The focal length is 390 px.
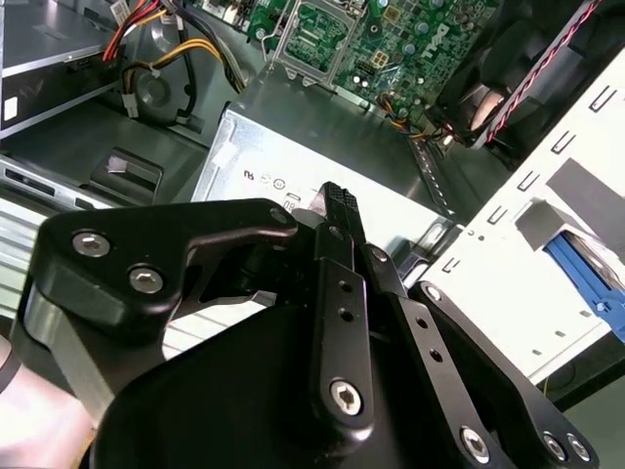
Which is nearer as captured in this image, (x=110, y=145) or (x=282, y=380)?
(x=282, y=380)

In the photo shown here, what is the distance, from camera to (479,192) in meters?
0.232

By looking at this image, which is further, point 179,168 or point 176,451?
point 179,168

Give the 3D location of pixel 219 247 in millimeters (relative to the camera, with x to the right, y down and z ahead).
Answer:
(-23, 4, 95)

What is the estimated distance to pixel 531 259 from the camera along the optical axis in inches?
16.55

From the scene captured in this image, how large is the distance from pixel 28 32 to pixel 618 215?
414 millimetres

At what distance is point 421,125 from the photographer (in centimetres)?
32.5

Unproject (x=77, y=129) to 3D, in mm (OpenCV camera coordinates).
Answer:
(-176, -78, 287)

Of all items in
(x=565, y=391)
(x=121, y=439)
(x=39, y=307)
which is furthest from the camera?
(x=565, y=391)

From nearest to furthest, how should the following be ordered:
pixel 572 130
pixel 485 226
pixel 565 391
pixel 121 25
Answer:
1. pixel 572 130
2. pixel 485 226
3. pixel 121 25
4. pixel 565 391

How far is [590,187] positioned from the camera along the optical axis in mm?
313

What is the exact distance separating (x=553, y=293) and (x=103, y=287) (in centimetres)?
49.8

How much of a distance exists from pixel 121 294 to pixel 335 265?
52 millimetres

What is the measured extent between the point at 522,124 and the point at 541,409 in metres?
0.148

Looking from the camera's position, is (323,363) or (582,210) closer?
(323,363)

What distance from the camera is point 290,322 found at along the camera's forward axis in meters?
0.087

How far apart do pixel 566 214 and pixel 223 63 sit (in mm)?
340

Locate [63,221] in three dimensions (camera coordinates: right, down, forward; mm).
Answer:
(-48, -2, 74)

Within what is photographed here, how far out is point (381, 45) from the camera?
29.6 cm

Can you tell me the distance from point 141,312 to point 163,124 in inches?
12.62

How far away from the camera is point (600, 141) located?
13.38 inches

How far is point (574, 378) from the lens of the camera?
171.8 cm

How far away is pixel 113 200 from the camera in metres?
0.221
